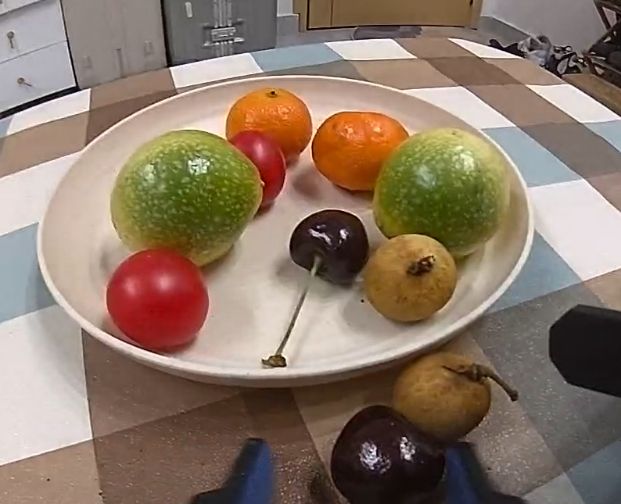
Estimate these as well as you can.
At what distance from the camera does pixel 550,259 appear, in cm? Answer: 19.0 centimeters.
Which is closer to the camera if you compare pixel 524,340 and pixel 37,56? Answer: Pixel 524,340.
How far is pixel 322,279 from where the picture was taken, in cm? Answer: 17.3 centimeters.
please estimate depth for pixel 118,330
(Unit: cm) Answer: 14.9 centimeters.
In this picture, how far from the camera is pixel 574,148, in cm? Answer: 27.1 centimeters.
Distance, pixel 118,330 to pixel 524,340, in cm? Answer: 14.0 centimeters.
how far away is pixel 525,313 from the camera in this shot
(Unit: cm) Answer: 16.6 centimeters.
